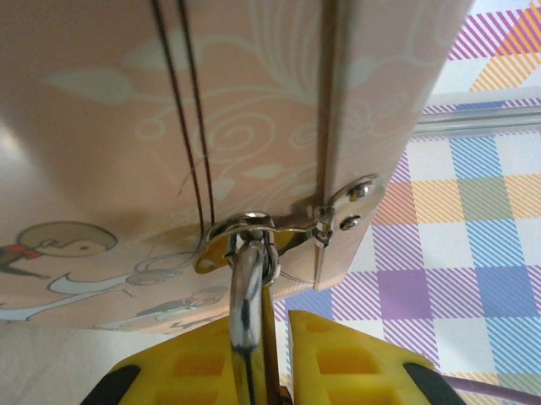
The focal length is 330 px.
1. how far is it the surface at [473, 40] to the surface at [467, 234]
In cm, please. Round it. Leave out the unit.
34
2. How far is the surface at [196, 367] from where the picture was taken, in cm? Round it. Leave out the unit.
7
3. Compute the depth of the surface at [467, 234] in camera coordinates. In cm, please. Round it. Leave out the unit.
63
